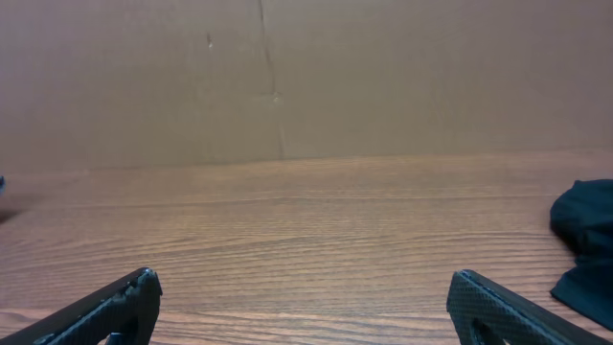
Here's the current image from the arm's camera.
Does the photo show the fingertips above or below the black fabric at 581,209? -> below
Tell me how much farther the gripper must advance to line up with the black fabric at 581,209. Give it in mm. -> 232 millimeters
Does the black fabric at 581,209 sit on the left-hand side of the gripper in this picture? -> no
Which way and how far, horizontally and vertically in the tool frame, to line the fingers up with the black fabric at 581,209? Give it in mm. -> 316 millimeters right, then 114 millimeters down
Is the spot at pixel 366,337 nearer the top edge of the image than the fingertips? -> no
